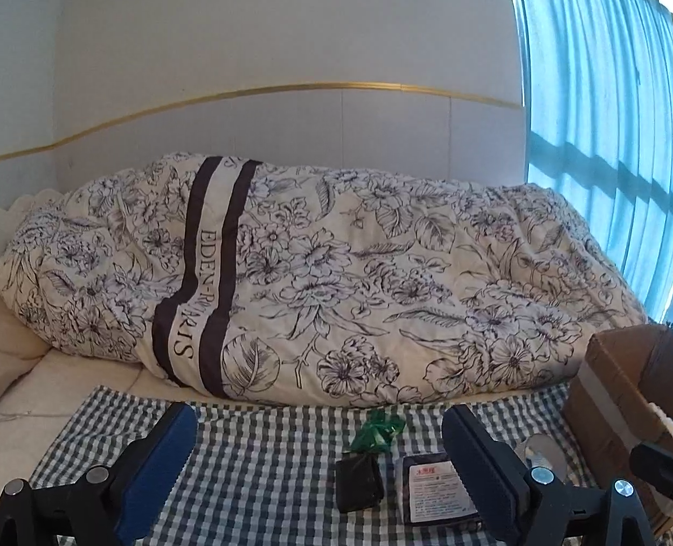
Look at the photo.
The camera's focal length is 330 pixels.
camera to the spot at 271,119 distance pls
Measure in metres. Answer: 1.100 metres
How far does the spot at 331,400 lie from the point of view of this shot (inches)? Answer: 17.5 inches
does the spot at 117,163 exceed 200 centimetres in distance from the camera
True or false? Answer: false
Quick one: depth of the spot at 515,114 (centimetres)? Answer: 107.2 centimetres
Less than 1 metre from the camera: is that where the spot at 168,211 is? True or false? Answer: true
